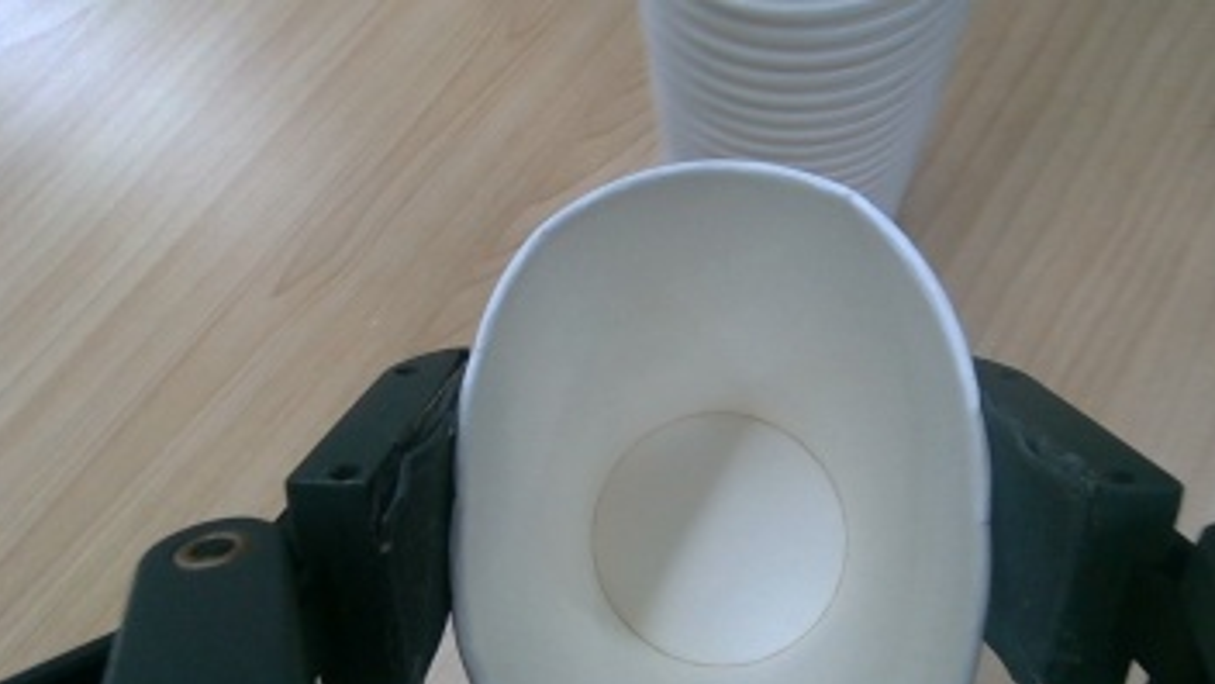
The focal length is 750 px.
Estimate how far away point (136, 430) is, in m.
0.232
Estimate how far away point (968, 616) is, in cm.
8.6
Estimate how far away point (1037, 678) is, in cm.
8.0
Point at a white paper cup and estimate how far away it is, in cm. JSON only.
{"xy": [719, 519], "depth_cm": 13.3}
